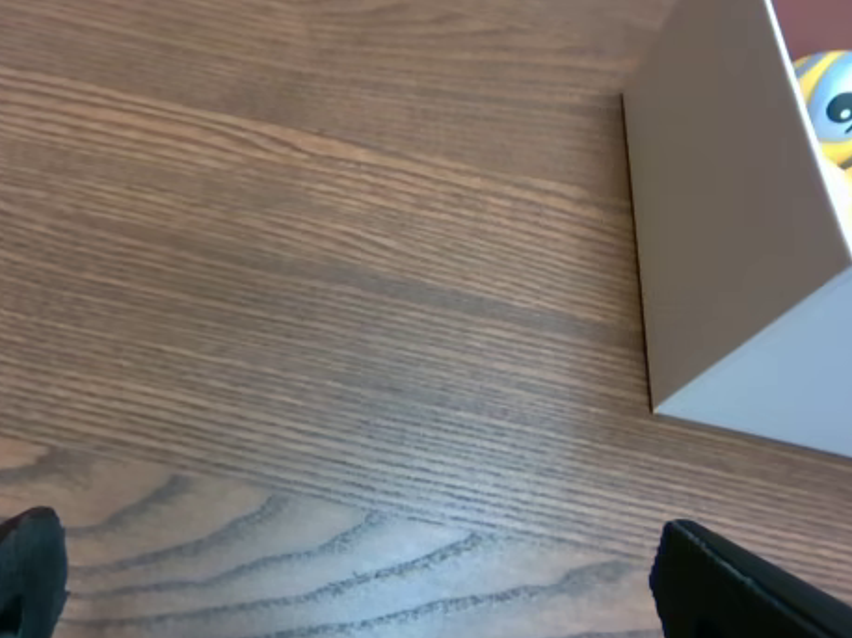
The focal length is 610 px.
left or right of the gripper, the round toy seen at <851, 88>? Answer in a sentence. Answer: To bring the tool in line with the round toy seen at <851, 88>, nudge it right.
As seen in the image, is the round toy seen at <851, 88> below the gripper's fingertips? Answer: No.
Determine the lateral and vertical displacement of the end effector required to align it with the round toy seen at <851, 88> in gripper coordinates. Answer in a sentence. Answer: The in-plane displacement from the gripper axis to the round toy seen at <851, 88> amounts to 20.9 centimetres to the right and 5.1 centimetres up.
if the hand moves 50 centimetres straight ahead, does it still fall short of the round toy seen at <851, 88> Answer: No
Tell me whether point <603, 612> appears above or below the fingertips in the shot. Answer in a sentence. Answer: In the shot, point <603, 612> is below the fingertips.
